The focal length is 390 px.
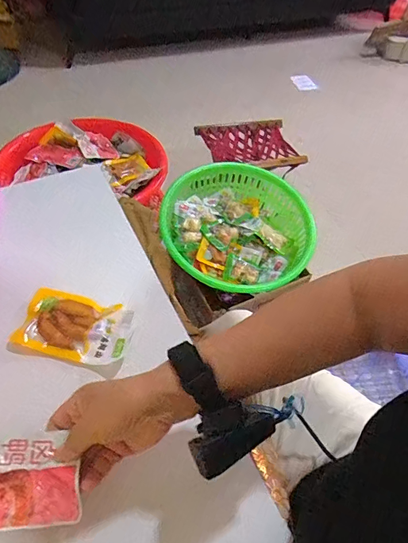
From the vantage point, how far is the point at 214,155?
125.7 centimetres

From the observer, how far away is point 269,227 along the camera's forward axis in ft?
3.075

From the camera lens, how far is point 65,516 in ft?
1.070

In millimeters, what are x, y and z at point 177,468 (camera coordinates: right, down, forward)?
(-26, 193, 385)

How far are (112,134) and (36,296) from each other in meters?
0.589

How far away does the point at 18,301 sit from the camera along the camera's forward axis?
19.94 inches

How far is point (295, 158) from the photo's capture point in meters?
1.206

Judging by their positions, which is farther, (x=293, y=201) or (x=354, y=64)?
(x=354, y=64)

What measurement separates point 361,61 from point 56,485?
8.660 feet

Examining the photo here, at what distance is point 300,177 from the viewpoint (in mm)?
1504

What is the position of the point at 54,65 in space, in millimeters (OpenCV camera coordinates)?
(-693, -960, 1827)

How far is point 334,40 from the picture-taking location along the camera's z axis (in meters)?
2.146

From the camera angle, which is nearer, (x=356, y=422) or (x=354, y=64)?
(x=356, y=422)

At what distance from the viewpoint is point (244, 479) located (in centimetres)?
38.4

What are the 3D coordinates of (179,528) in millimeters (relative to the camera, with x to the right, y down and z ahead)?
(-22, 235, 359)

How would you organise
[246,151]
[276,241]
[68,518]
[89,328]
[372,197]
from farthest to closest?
[372,197] > [246,151] > [276,241] > [89,328] > [68,518]

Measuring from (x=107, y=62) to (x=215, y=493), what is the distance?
2130 millimetres

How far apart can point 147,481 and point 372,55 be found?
269.9cm

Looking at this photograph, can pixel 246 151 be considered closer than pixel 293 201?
No

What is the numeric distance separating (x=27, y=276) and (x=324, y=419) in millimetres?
424

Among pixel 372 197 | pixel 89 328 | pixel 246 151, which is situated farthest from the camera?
pixel 372 197

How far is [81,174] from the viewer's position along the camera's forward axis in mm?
608

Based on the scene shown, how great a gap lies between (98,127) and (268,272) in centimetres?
53.8
